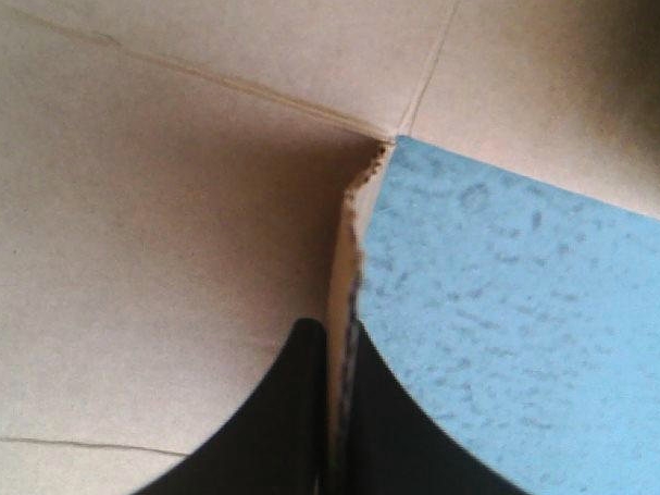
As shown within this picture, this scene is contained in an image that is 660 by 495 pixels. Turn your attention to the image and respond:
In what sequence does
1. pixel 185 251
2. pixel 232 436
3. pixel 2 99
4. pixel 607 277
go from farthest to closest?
pixel 607 277 > pixel 185 251 > pixel 2 99 > pixel 232 436

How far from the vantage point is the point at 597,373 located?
0.657 ft

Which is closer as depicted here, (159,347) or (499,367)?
(159,347)

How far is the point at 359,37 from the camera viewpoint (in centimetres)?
12.9

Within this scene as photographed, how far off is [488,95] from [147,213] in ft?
0.310

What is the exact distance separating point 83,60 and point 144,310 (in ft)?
0.205

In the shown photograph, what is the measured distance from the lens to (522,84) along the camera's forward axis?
0.480 feet

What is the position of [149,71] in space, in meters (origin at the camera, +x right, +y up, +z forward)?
(-0.041, 0.040, 0.119)

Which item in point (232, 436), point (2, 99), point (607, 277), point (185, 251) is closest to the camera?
point (232, 436)

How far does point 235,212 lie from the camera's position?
137 mm

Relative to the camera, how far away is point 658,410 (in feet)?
0.723

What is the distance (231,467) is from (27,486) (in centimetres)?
11.4

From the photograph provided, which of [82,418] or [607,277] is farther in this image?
[607,277]

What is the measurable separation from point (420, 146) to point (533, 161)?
0.037 meters

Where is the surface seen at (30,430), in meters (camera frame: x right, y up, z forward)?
(-0.078, -0.047, 0.143)

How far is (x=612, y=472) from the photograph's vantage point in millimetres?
227

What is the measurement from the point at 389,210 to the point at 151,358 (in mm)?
76

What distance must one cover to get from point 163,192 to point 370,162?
5.3 cm

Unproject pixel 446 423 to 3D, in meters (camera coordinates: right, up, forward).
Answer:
(0.039, -0.059, 0.187)

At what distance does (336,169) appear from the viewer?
14.0 cm

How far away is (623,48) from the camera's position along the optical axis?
0.151 meters

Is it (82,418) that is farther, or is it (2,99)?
(82,418)

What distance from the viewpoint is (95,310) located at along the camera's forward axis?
5.35 inches
